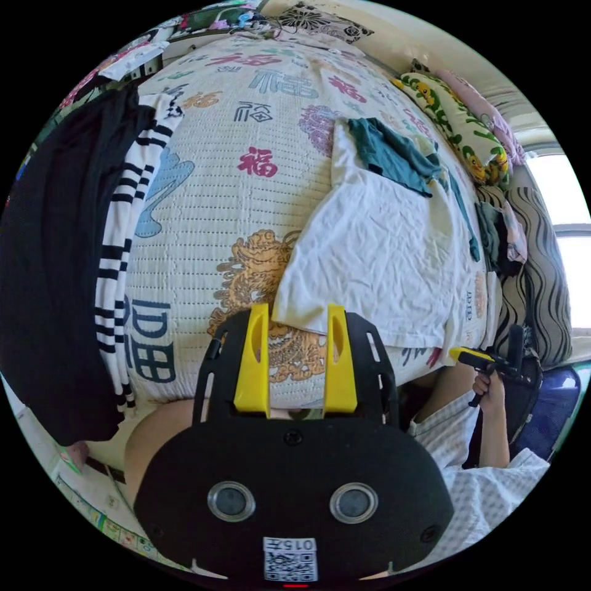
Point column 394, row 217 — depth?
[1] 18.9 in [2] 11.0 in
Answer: [2]
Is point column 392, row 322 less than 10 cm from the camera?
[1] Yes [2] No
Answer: [2]
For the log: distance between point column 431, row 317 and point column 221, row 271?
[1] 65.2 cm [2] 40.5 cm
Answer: [2]
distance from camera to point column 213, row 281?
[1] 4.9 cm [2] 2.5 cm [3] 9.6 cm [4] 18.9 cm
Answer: [4]
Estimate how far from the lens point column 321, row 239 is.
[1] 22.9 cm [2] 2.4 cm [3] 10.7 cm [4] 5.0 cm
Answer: [1]
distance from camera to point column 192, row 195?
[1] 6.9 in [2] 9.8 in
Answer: [1]
